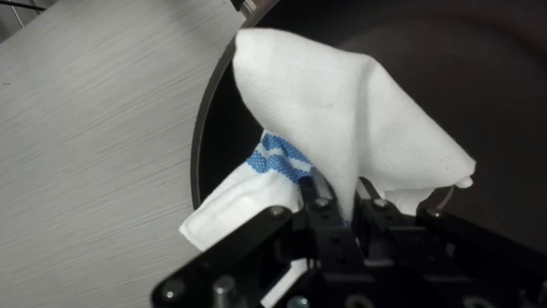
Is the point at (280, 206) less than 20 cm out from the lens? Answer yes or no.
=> yes
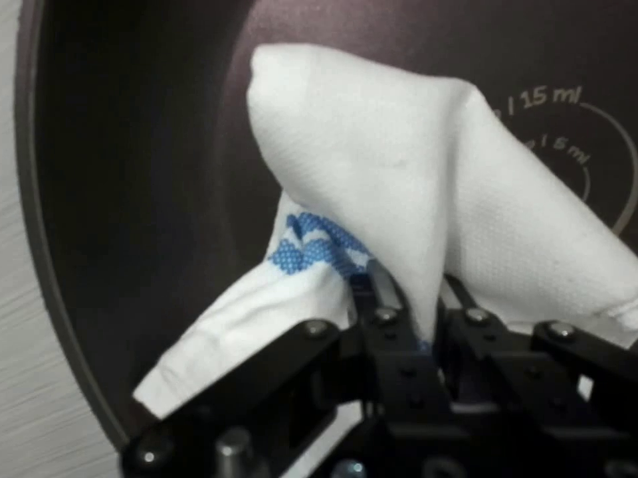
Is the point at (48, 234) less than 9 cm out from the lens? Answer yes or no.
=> no
